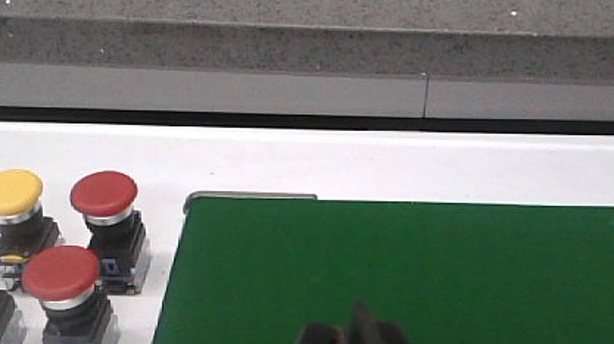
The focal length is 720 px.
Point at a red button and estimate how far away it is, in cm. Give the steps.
Location: (105, 193)
Endpoints: (71, 194), (136, 194)
Span in the image = 136 - 71 = 65 px
Real span ~ 3.8 cm
Depth = focal length * real span / span in the image = 720 * 3.8 / 65 = 42.1 cm
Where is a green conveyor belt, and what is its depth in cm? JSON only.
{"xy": [547, 313], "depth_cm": 37.6}
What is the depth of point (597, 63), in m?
0.562
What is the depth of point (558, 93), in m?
0.592
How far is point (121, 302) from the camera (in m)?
0.467
